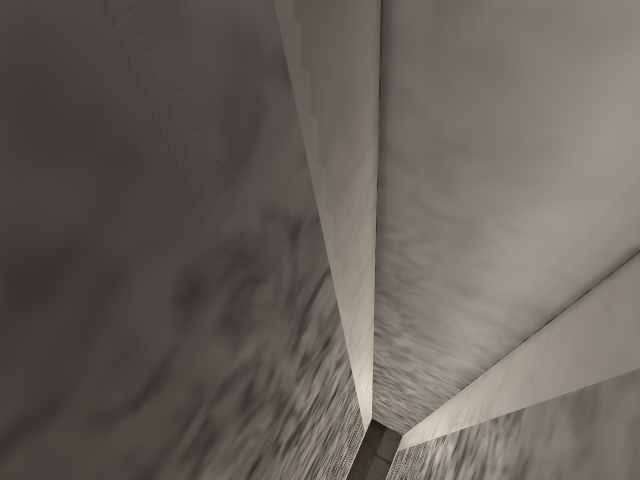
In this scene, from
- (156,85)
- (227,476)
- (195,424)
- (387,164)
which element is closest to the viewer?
(156,85)

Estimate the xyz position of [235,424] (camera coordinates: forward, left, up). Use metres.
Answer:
(0.156, 0.034, -0.073)

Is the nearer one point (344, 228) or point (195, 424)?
point (195, 424)

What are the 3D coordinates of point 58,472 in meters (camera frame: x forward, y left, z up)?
(0.076, 0.051, -0.045)

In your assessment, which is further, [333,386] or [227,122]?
[333,386]

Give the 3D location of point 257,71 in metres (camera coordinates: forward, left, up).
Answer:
(0.086, 0.014, 0.037)

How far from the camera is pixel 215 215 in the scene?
9.1 cm

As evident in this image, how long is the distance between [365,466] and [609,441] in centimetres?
143.2

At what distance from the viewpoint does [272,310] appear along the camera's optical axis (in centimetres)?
14.6

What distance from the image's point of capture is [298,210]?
13.4cm

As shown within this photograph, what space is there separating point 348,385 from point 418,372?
137 millimetres

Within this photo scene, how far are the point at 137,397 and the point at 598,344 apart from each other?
18.0 centimetres

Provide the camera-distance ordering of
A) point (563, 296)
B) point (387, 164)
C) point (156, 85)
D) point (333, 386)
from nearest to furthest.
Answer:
point (156, 85), point (387, 164), point (563, 296), point (333, 386)

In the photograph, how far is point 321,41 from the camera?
0.10 metres

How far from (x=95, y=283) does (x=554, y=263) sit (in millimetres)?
208

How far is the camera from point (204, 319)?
10.5 cm

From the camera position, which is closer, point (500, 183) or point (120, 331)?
point (120, 331)

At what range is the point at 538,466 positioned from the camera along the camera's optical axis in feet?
0.58

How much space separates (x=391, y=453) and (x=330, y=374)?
1.27m

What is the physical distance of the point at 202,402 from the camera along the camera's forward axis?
0.12 meters

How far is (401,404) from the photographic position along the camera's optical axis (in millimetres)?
832

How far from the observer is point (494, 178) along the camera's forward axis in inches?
6.84

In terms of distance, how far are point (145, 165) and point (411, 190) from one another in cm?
16.3
